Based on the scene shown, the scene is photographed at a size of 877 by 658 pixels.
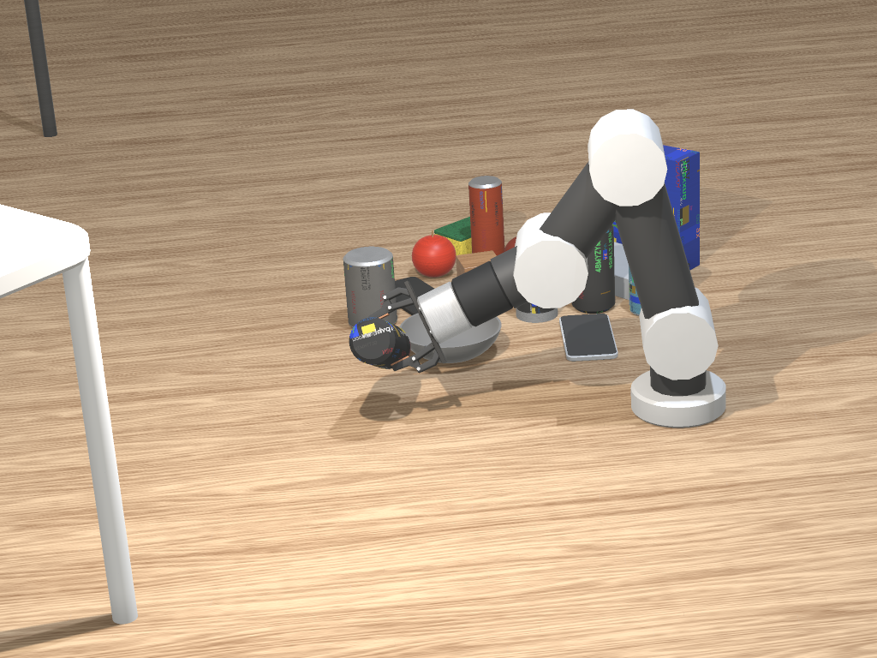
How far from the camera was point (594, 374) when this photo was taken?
2617 mm

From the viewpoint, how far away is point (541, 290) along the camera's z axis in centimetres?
242.4

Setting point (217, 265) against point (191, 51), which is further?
point (191, 51)

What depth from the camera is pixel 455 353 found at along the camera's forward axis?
2634mm

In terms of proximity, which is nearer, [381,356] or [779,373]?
[381,356]

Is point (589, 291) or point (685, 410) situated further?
point (589, 291)

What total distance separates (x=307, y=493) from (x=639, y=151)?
0.59 m

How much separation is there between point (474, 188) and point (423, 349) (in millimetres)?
571

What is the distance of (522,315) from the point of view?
9.196ft

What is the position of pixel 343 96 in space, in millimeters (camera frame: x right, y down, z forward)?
(-199, -490, 3966)

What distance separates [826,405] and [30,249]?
1.12 metres

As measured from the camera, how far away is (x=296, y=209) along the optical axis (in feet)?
10.90

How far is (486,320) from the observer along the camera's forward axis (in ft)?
8.08

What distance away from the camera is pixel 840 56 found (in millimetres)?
4028

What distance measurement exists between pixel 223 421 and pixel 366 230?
0.74 metres

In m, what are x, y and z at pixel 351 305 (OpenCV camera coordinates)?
(-0.129, -0.035, 2.796)

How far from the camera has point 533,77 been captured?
4017mm

